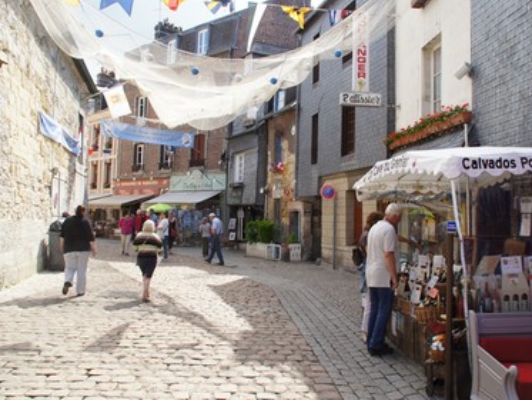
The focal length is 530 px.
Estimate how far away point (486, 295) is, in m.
4.309
